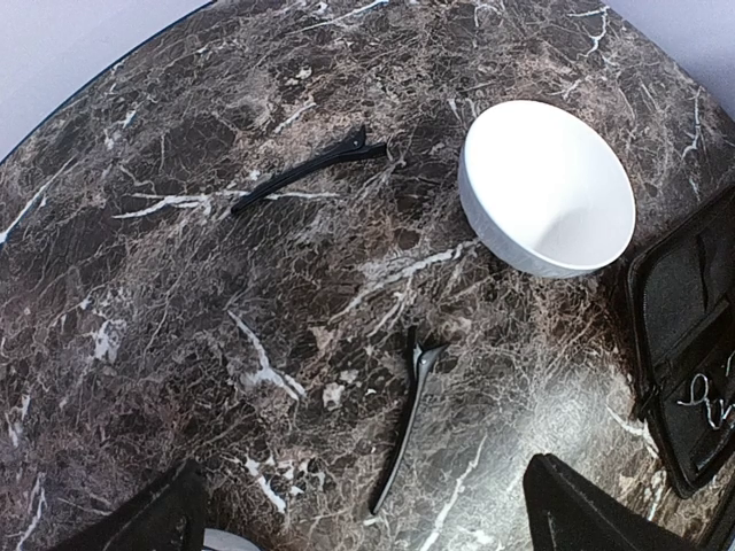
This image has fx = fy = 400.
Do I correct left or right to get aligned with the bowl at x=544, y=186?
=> Right
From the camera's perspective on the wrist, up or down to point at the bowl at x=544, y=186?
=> Up
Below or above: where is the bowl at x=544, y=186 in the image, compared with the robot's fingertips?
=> Above
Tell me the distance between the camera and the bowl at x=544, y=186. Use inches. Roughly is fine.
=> 10 in
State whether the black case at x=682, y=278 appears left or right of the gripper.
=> Right
